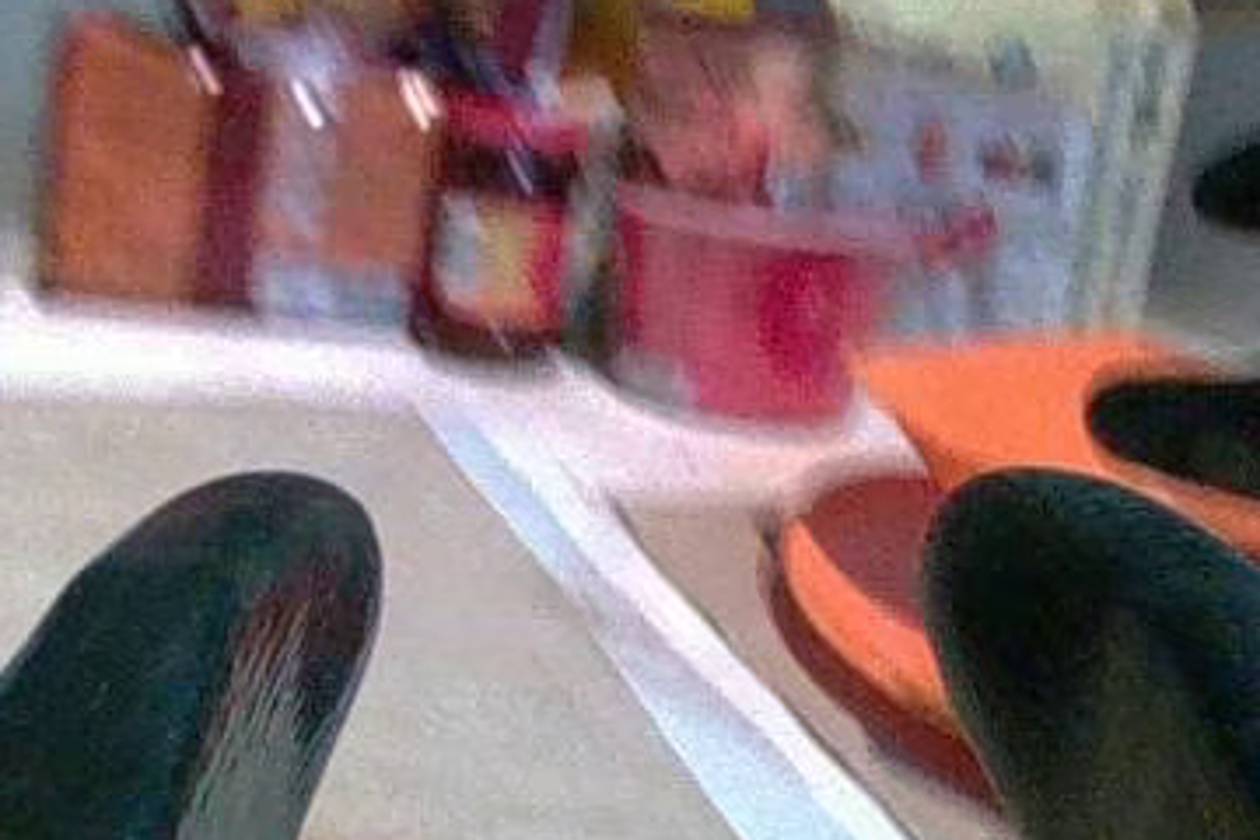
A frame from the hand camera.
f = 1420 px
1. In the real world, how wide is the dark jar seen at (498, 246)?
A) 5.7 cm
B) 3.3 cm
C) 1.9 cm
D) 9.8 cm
A
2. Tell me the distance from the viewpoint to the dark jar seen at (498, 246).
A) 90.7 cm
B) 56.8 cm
B
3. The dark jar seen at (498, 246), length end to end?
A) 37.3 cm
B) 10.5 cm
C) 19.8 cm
B
